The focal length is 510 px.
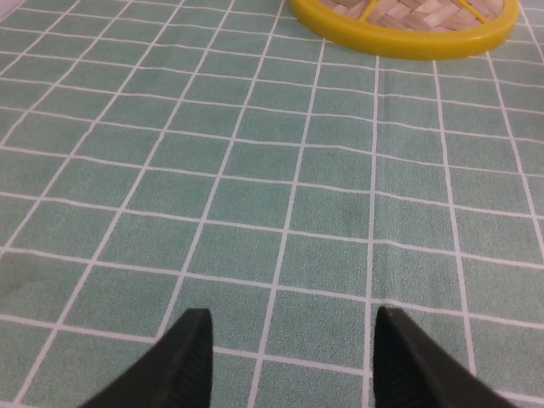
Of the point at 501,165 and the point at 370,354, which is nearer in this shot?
the point at 370,354

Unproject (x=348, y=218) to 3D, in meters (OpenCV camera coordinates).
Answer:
(0.045, 0.008, 0.299)

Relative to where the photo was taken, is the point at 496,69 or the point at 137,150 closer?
the point at 137,150

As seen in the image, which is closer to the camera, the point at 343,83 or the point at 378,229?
the point at 378,229

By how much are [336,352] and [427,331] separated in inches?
1.81

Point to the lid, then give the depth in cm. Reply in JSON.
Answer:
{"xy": [409, 42], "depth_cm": 42.7}

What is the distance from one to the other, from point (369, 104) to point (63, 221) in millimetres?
229

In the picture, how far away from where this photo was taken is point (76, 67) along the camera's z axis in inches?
16.35

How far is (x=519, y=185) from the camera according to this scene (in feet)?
1.06

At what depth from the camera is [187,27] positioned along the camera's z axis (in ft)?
1.54

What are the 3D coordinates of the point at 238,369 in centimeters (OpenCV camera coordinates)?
(-1.5, 7.4, 22.9)

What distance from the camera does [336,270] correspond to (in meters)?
0.27

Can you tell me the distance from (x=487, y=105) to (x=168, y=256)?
266mm

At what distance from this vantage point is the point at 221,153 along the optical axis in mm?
340

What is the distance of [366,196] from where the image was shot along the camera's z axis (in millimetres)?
313

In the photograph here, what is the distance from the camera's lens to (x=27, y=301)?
0.25 m

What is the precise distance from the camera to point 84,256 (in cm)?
27.4

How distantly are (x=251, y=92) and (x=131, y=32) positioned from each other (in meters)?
0.14
